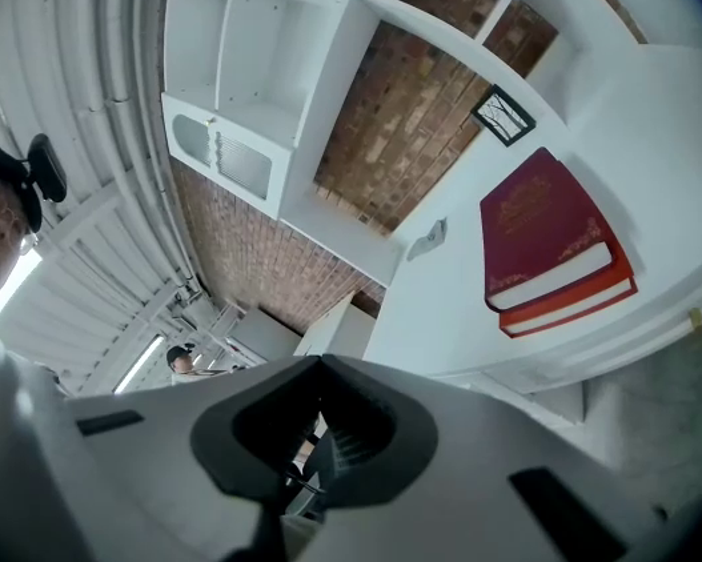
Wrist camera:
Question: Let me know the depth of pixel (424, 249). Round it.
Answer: From the lens, pixel (424, 249) is about 66 centimeters away.

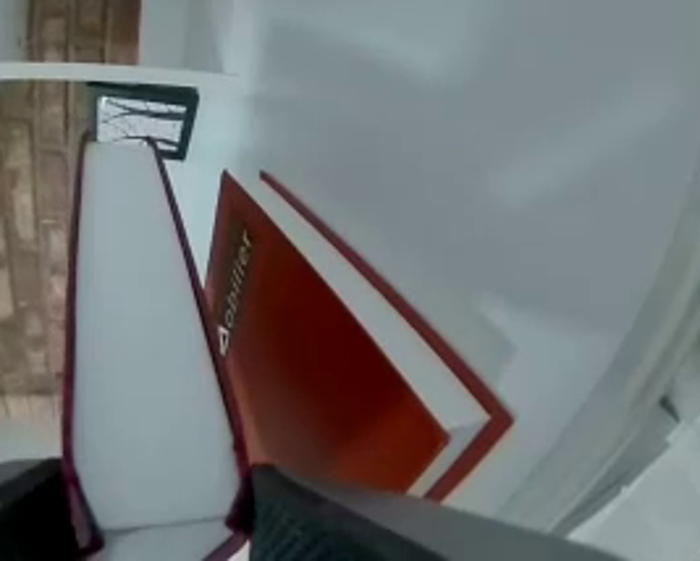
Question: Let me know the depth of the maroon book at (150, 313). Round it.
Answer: From the lens, the maroon book at (150, 313) is about 10 centimeters away.

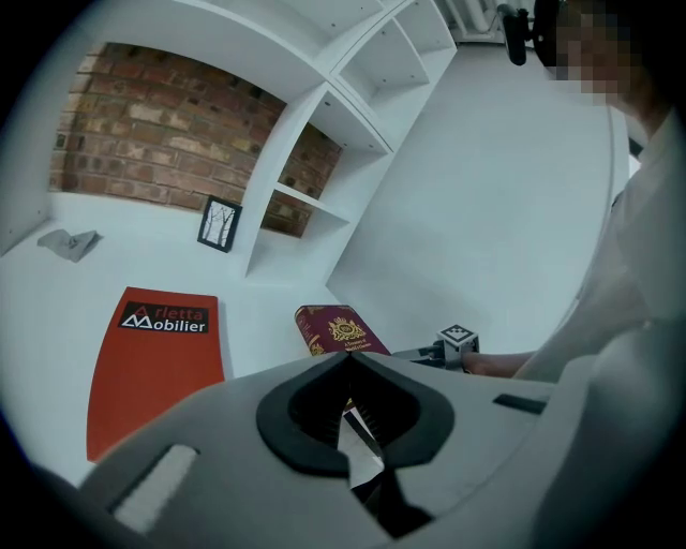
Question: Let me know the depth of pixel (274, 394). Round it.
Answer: From the lens, pixel (274, 394) is about 5 centimeters away.

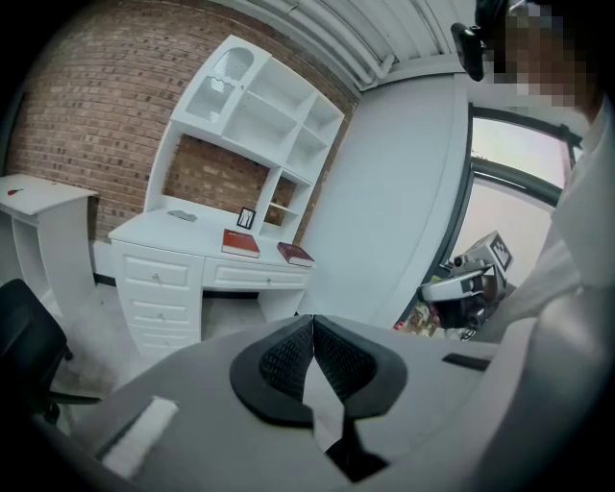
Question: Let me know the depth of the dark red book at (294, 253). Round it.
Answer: From the lens, the dark red book at (294, 253) is about 82 centimeters away.

